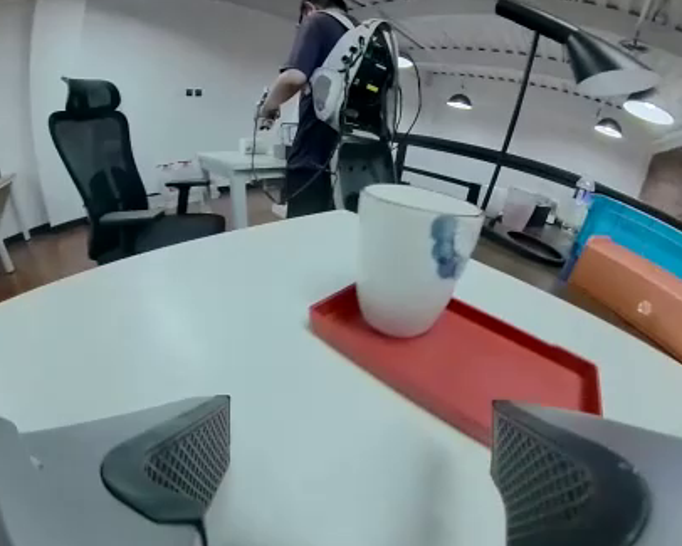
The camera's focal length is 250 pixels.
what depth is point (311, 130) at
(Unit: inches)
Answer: Roughly 35.0 in
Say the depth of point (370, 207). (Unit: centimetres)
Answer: Roughly 14.7 cm
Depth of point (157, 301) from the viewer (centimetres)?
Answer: Roughly 18.8 cm
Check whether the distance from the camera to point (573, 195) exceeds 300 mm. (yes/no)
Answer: Yes
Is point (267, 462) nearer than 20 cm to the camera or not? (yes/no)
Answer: Yes
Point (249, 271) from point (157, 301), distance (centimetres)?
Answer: Roughly 8.9 cm
